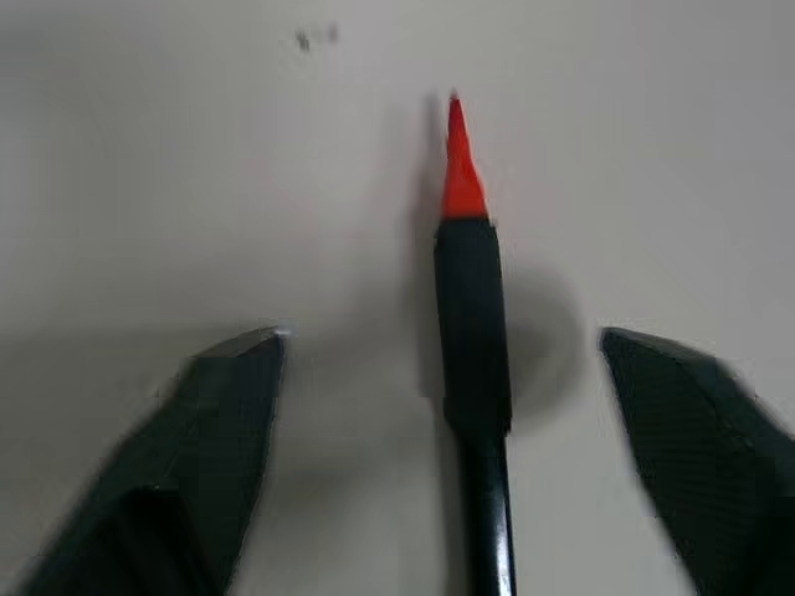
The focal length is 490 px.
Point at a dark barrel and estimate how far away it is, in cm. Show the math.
Location: (472, 337)
Endpoints: (444, 409), (509, 405)
Size in the image = sqrt((509 - 444)^2 + (409 - 405)^2) = 65 px
Physical size: about 1.4 cm
Depth = focal length * physical size / size in the image = 490 * 1.4 / 65 = 10.6 cm
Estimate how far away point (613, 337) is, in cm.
9.7
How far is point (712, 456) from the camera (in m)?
0.07
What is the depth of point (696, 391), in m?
0.07
